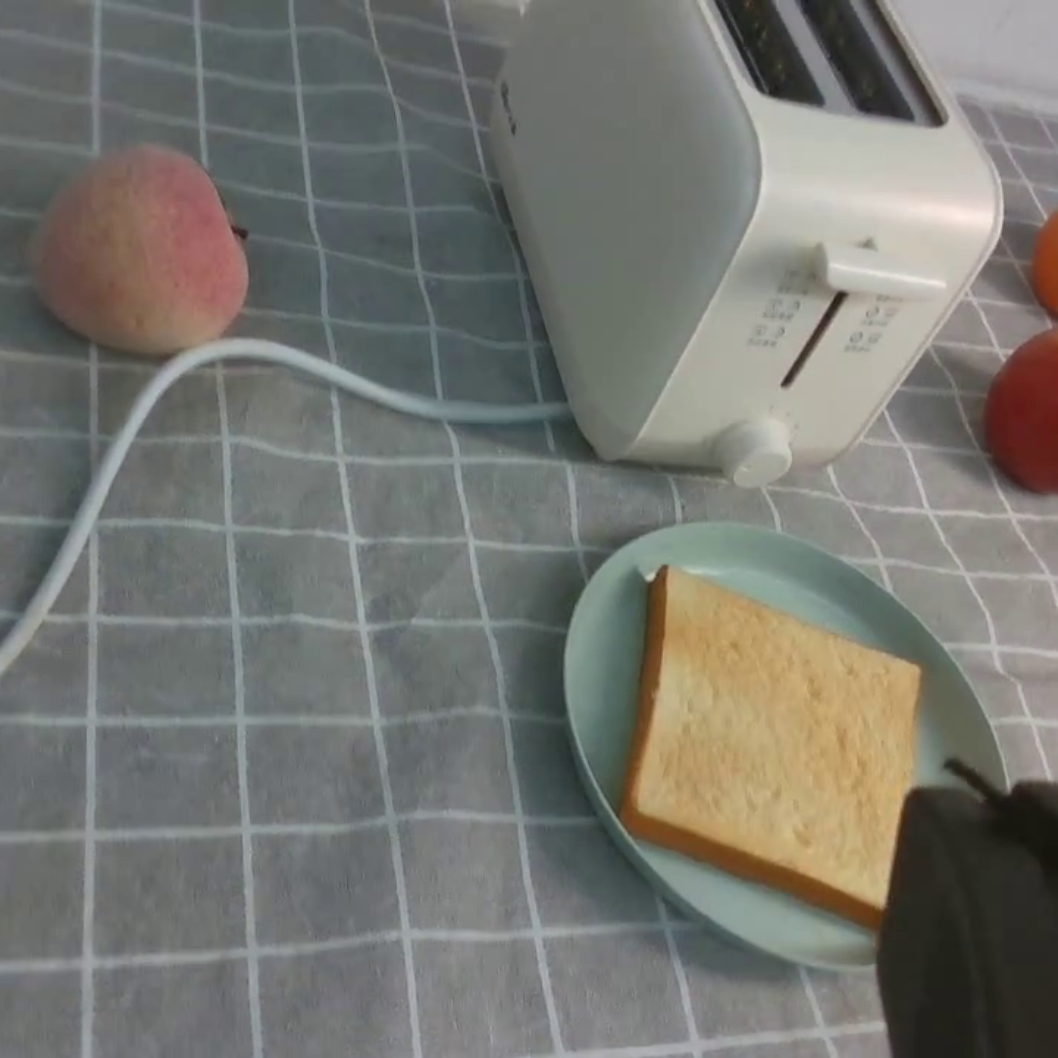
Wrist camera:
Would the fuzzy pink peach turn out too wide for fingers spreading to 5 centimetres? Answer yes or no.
yes

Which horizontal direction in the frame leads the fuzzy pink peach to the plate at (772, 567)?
right

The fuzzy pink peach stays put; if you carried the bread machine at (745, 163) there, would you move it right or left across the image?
left

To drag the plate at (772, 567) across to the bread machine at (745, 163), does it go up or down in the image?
up

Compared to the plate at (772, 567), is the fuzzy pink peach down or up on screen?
up

